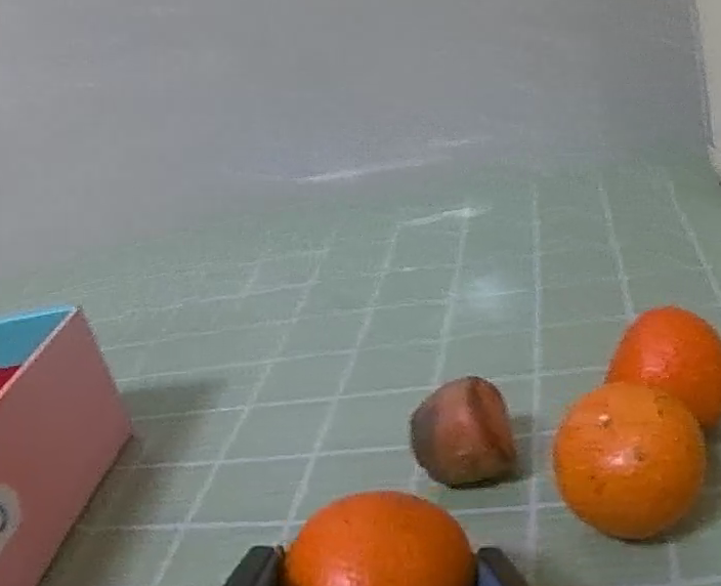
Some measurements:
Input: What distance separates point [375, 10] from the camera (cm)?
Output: Roughly 44.5 centimeters.
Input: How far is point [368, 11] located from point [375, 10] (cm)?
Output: Roughly 0.4 centimeters.
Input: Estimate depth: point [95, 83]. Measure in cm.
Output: Roughly 50.9 centimeters.
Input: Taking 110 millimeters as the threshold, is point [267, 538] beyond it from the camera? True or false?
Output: True.
